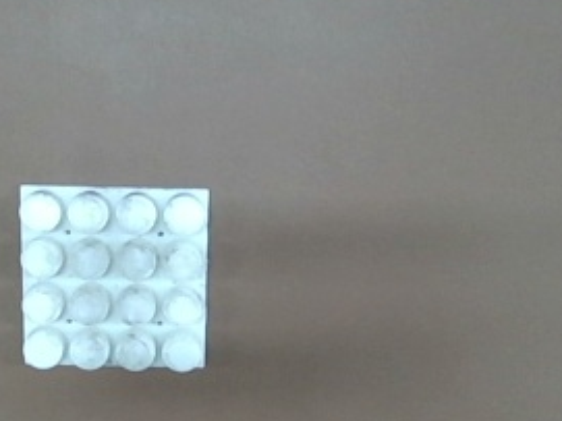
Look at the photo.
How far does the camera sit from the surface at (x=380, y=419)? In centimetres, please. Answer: 58.3 centimetres
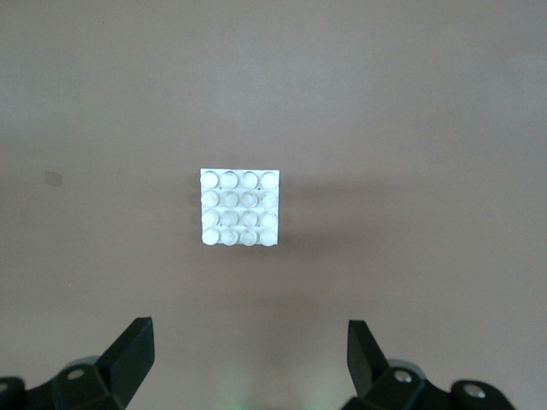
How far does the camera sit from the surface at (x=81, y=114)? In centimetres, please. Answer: 52.4 centimetres
